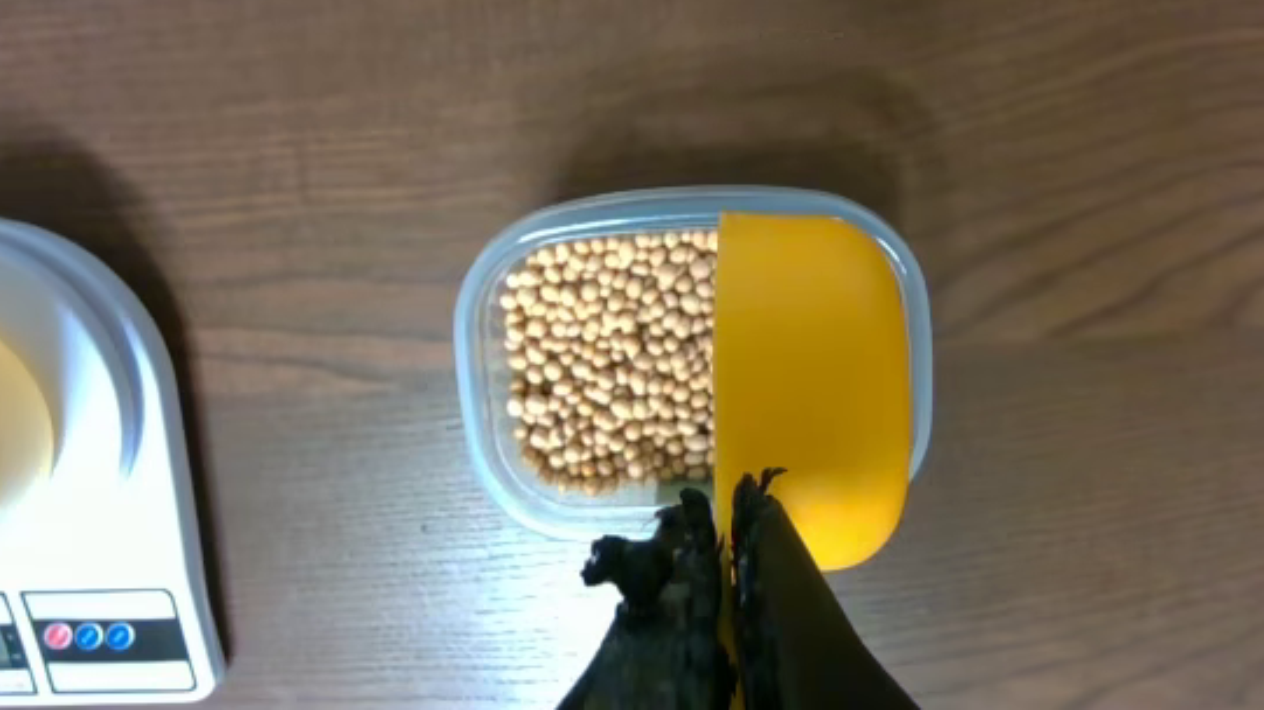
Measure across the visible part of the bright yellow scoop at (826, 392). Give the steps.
Actual size ≈ 3.1 cm
Endpoints: (716, 392), (910, 392)
Size in the image = 910 − 716 = 194 px
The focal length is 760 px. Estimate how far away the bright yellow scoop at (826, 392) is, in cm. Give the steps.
Depth = focal length × actual size / size in the image = 760 × 3.1 / 194 = 12.1 cm
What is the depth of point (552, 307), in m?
0.274
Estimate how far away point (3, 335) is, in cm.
29.3
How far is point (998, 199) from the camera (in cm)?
31.9
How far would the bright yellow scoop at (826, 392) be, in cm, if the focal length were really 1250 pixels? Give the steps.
Depth = focal length × actual size / size in the image = 1250 × 3.1 / 194 = 20.0 cm
